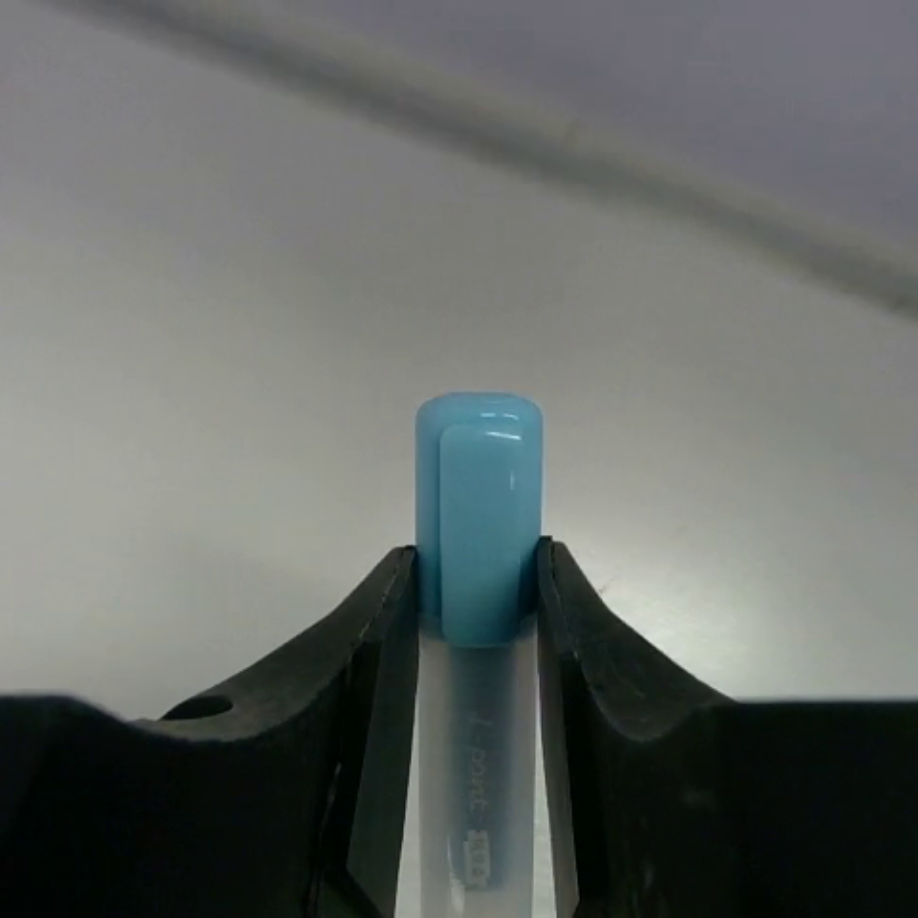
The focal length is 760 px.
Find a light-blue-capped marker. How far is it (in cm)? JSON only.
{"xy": [475, 438], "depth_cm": 13.9}
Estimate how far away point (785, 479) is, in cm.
35.8
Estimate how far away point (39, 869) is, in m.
0.03
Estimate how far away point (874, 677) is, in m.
0.34
